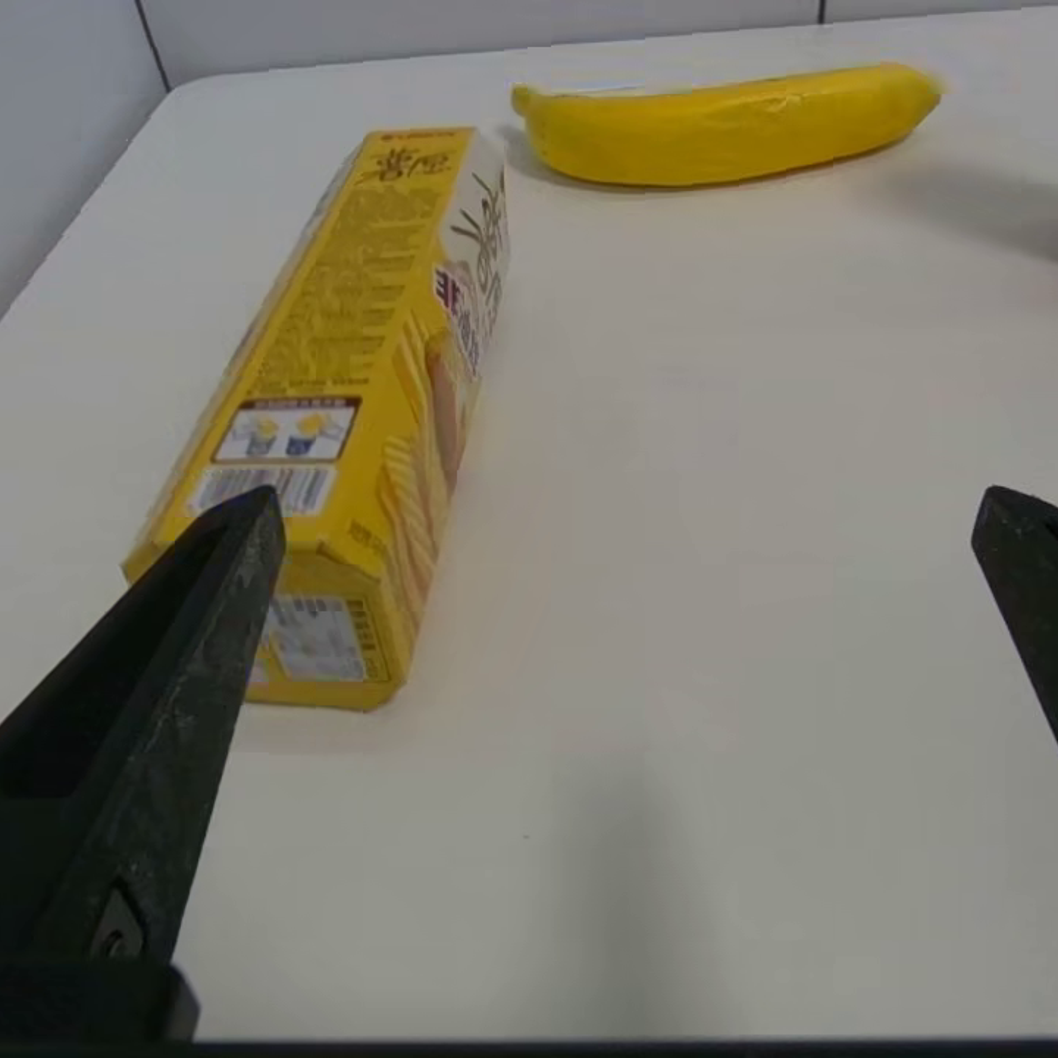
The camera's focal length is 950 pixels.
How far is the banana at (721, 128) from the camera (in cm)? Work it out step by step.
True size ≈ 18.1 cm
Endpoints: (528, 140), (926, 117)
Size in the image = √((926 − 528)² + (140 − 117)²) = 399 px
Depth = focal length × true size / size in the image = 950 × 18.1 / 399 = 43.1 cm
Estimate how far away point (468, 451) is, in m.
0.314
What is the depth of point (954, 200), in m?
0.401
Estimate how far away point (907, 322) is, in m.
0.342
